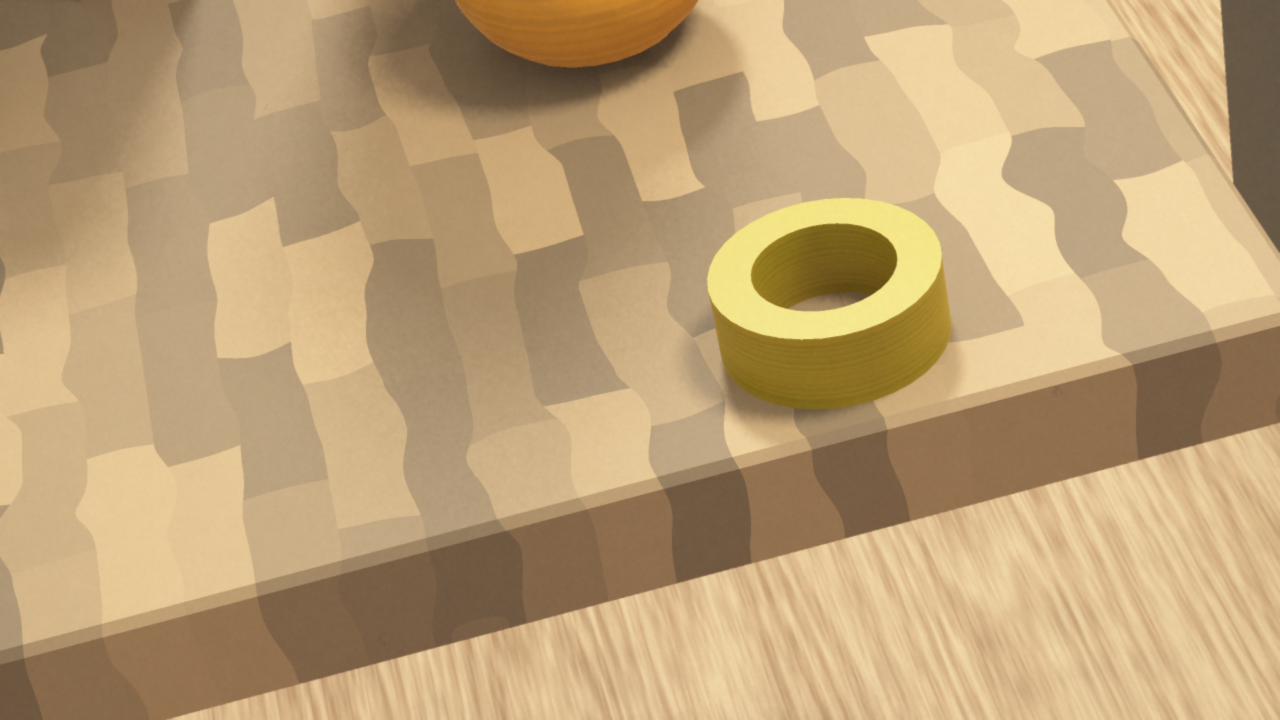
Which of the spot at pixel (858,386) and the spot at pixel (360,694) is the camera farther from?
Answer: The spot at pixel (360,694).
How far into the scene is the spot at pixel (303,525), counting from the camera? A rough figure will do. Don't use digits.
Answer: Sixty-seven centimetres.
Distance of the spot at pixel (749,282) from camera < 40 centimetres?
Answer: No.
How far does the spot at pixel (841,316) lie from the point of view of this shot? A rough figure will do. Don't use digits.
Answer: Sixty-six centimetres.
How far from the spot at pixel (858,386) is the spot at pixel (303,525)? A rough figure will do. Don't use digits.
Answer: Twelve centimetres.
